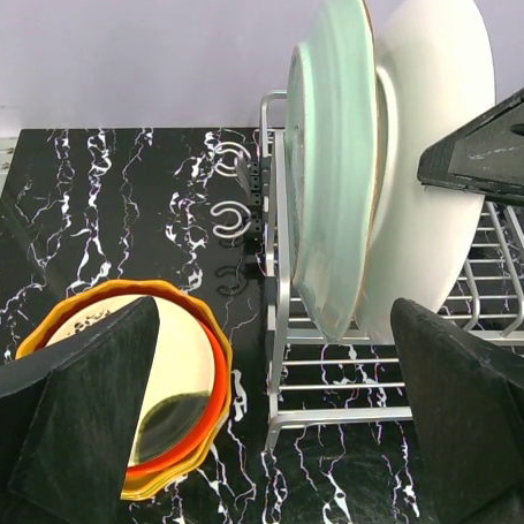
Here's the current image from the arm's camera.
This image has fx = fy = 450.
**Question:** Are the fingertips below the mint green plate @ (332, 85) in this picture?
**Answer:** Yes.

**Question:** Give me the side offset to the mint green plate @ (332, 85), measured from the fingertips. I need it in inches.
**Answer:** Best guess: 0.8 inches right.

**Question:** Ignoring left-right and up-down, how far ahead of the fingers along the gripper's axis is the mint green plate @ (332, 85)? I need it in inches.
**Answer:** Roughly 3.6 inches.

